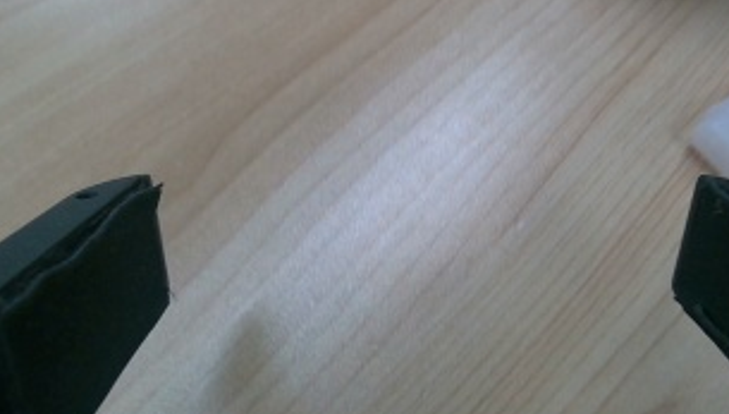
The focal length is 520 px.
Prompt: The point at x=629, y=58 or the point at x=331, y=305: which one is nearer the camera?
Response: The point at x=331, y=305

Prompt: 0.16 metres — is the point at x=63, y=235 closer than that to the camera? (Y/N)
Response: Y

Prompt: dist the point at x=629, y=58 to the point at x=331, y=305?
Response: 0.119 metres

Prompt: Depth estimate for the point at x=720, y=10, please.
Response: 0.165 metres

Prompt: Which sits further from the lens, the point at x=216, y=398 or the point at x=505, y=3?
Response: The point at x=505, y=3

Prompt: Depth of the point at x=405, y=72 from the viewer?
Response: 0.157 metres

